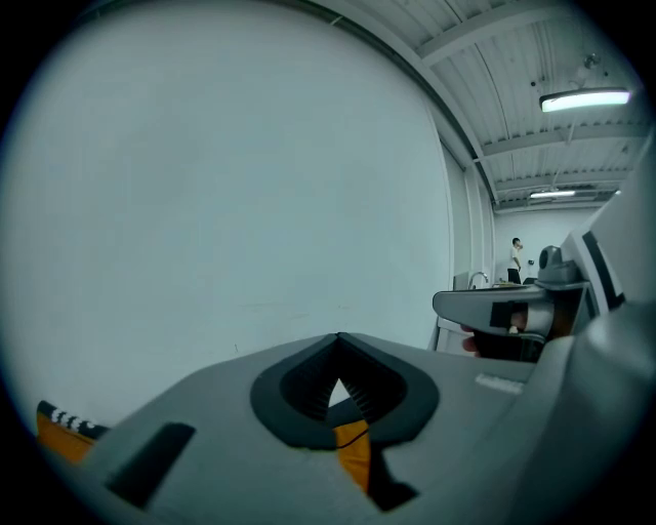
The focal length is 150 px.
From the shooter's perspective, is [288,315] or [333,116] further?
[333,116]

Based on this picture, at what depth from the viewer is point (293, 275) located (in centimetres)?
34.8

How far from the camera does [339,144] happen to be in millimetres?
399

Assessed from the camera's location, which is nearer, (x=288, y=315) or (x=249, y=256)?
(x=249, y=256)

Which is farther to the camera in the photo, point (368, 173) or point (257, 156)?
point (368, 173)

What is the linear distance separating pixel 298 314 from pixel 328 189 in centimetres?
32.6

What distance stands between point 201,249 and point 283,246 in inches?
6.62

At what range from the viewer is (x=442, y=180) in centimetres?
78.8

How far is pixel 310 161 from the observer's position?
1.167 ft

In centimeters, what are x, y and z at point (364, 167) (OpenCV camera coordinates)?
(10.0, -30.1, 45.0)

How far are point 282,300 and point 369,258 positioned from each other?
27.9 centimetres

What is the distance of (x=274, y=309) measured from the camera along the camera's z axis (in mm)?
325

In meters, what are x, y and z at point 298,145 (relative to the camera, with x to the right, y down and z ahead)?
(-0.087, -0.296, 0.337)

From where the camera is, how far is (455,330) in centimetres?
67.3

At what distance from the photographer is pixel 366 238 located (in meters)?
0.46

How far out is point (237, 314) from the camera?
284mm

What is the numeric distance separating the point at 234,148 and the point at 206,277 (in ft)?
0.92

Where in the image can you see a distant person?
(517, 258)
